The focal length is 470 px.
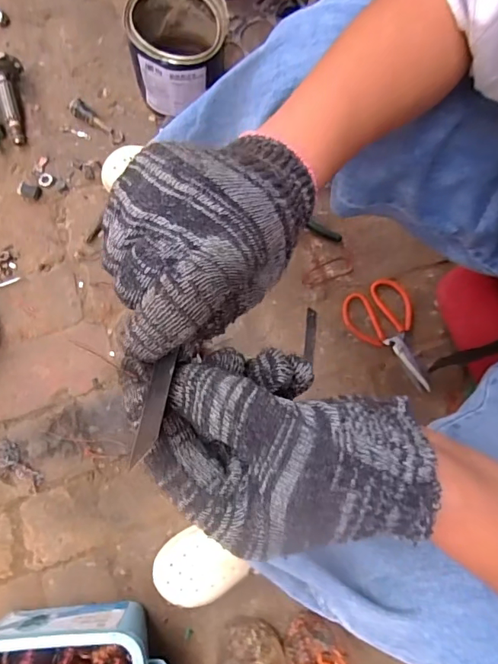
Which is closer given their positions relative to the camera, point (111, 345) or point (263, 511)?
point (263, 511)

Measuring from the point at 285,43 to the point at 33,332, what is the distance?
611 millimetres

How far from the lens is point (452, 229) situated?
49.4 centimetres

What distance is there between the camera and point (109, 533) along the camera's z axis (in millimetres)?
739

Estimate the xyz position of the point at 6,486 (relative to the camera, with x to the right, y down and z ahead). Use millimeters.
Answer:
(-392, 246, 732)

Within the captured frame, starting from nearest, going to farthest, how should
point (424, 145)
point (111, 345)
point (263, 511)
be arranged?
point (263, 511)
point (424, 145)
point (111, 345)

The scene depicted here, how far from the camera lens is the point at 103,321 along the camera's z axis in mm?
795

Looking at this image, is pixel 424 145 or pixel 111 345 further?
pixel 111 345

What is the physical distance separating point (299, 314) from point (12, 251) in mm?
504

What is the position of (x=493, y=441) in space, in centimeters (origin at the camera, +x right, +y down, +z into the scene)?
(18.9, 8.5, 39.0)

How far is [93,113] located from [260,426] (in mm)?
810

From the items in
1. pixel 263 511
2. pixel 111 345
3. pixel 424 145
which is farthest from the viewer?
pixel 111 345

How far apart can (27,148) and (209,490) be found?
2.660 feet

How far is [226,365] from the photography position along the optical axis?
205 millimetres

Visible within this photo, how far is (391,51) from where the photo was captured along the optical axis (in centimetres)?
29.0

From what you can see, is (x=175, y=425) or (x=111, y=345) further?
(x=111, y=345)

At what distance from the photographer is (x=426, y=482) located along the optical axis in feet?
0.63

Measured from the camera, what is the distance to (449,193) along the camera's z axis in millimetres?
450

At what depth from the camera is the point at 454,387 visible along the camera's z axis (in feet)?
2.62

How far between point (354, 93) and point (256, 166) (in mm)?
91

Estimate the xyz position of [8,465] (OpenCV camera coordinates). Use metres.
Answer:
(-0.390, 0.213, 0.735)

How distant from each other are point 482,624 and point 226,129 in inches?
18.54

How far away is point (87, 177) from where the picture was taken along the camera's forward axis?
80.2 cm
